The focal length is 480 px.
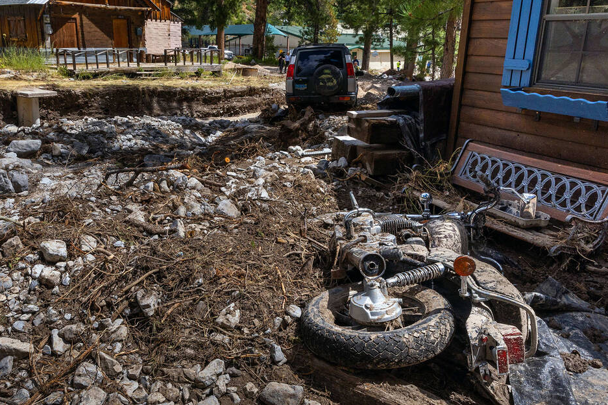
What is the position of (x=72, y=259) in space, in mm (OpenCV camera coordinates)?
(-2210, 547, 4461)

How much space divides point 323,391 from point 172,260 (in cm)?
191

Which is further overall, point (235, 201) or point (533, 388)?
point (235, 201)

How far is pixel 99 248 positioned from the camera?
4595 millimetres

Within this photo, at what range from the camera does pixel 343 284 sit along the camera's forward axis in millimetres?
4197

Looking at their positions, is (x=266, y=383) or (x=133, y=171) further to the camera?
(x=133, y=171)

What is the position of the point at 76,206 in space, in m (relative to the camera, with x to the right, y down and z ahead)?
(-2.62, 0.04, 5.37)

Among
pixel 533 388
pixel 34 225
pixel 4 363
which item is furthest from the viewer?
pixel 34 225

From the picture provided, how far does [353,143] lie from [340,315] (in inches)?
155

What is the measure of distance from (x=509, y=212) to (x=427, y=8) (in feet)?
17.8

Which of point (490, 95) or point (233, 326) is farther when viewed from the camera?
point (490, 95)

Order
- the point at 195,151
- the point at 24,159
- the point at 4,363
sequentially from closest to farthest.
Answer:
1. the point at 4,363
2. the point at 24,159
3. the point at 195,151

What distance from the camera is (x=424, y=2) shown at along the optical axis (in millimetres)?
8898

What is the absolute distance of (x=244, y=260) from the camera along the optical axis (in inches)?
175

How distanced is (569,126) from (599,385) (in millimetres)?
3042

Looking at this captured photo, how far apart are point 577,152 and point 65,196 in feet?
18.7

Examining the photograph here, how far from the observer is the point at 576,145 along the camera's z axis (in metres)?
5.09

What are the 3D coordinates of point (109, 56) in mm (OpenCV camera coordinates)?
(-8560, -6454, 20476)

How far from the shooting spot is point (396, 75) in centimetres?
2619

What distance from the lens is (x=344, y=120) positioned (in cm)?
1031

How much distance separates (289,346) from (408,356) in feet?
3.20

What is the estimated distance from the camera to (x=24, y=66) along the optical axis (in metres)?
12.9

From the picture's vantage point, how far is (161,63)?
1834 centimetres
